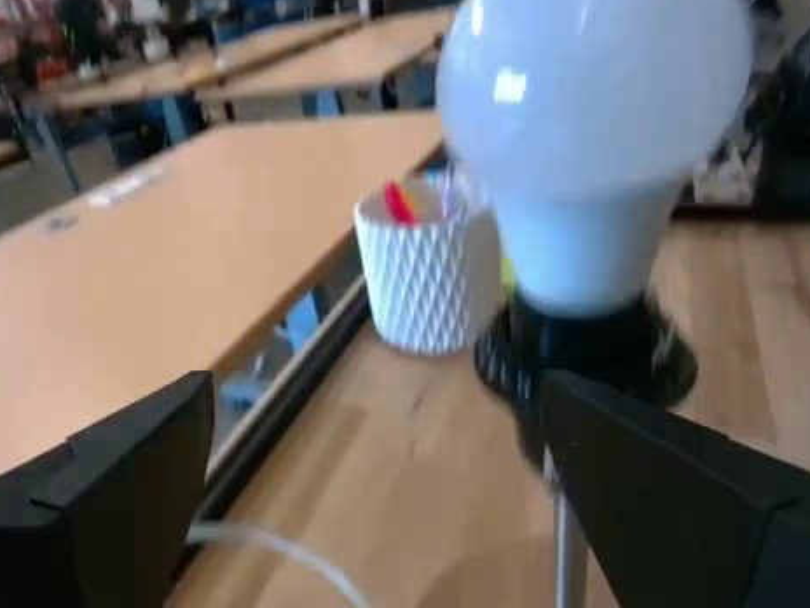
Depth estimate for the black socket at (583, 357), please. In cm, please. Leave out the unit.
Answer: 16.1
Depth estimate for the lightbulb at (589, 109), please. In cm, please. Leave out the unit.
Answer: 11.4
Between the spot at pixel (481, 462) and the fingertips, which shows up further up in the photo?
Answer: the fingertips
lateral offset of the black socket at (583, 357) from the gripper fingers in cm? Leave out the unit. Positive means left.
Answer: -6.1
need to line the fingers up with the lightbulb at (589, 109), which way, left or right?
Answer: right
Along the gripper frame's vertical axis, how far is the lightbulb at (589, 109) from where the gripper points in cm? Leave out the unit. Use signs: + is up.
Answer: 5.2
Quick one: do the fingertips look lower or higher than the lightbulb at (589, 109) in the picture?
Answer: lower
